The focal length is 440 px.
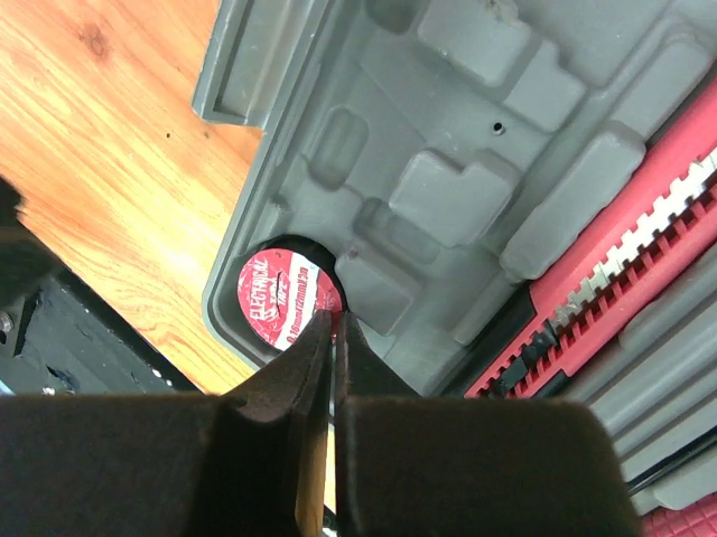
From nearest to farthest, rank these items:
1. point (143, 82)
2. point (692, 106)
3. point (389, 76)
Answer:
point (692, 106), point (389, 76), point (143, 82)

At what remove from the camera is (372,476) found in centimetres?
3.0

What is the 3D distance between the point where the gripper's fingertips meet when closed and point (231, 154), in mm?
75

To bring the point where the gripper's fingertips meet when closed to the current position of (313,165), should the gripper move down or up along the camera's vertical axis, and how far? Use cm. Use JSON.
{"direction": "up", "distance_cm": 5.1}

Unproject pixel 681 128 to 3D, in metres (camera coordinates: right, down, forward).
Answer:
(0.072, -0.031, 0.096)

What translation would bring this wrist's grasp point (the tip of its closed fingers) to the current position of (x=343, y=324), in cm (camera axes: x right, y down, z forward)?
(0.3, -0.2, -2.0)

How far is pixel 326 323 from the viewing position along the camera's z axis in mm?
130

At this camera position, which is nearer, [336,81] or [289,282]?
[336,81]

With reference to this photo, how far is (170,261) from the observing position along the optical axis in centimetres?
19.5

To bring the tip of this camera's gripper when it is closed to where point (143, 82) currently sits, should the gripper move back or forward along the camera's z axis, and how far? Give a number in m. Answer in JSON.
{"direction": "forward", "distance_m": 0.019}

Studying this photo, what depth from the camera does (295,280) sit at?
0.15 metres

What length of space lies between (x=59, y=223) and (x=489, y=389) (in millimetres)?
216

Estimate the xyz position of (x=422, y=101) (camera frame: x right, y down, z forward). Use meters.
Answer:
(0.018, -0.045, 0.118)

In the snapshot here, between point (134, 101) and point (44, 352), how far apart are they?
178mm

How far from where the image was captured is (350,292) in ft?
0.47

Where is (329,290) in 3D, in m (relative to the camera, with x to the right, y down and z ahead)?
(-0.008, 0.008, 0.142)

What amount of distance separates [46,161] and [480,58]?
205mm

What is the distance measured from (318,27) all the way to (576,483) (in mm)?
118

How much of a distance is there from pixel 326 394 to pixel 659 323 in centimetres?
8.2

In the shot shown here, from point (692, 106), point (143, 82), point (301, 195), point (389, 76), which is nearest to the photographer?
point (692, 106)

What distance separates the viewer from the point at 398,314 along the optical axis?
0.14 metres

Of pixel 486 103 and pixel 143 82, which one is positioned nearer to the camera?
pixel 486 103

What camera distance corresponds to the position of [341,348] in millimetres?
108

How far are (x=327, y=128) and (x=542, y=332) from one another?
0.09m

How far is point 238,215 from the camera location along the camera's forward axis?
14.3 cm

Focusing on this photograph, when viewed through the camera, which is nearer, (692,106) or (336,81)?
(692,106)

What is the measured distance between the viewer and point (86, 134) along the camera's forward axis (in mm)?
190
